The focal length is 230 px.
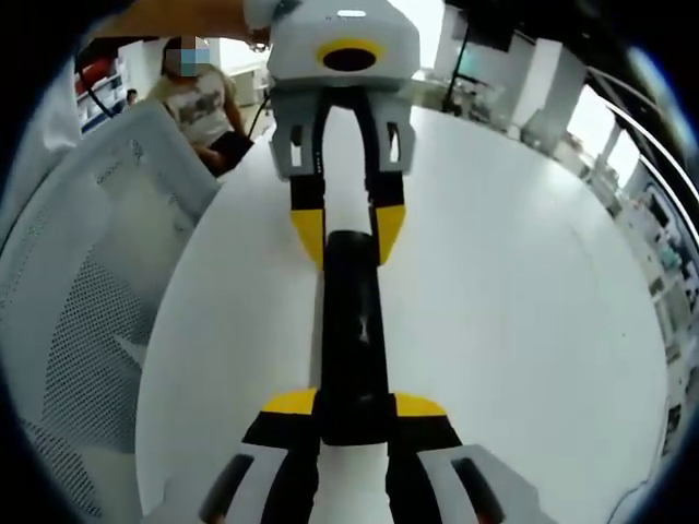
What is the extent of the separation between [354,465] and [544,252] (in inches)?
11.72

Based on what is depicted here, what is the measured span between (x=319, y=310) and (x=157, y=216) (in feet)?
0.770

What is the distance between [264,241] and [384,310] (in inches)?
4.46

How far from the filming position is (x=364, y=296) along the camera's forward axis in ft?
0.446

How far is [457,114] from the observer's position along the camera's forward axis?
1.518 meters

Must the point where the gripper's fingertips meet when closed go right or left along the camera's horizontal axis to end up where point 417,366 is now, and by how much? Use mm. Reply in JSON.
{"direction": "right", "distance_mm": 31}

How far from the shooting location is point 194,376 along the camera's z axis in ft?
0.389

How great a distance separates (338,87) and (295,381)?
0.605 feet

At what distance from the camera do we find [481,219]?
0.741ft

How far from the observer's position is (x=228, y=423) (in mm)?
106

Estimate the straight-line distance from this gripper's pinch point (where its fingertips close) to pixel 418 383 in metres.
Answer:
0.033

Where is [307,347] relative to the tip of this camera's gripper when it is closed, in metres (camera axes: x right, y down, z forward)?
(-0.039, -0.012, 0.012)

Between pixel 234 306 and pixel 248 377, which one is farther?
pixel 234 306

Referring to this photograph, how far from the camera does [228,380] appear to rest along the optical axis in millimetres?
121

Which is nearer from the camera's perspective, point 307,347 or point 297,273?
point 307,347

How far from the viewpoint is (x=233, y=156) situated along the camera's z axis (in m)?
0.898

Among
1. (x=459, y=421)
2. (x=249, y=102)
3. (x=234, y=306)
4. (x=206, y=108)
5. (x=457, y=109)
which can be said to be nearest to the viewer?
(x=459, y=421)

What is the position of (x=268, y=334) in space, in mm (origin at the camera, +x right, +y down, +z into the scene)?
(-55, 36, 142)

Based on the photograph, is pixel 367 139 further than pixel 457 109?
No

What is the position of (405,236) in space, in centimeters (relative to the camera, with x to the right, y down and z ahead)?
(4.8, -3.8, 19.9)

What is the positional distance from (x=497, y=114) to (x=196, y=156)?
246.4 centimetres

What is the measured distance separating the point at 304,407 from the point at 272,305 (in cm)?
8.6

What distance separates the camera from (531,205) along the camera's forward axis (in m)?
0.270

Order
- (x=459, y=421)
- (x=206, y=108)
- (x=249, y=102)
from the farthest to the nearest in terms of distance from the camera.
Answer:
(x=249, y=102) > (x=206, y=108) > (x=459, y=421)

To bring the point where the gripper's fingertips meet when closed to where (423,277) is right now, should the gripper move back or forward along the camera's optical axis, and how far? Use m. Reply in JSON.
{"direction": "forward", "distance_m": 0.048}

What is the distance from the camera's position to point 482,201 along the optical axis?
248 mm

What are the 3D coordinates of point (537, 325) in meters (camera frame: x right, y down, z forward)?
(0.169, 0.042, 0.157)
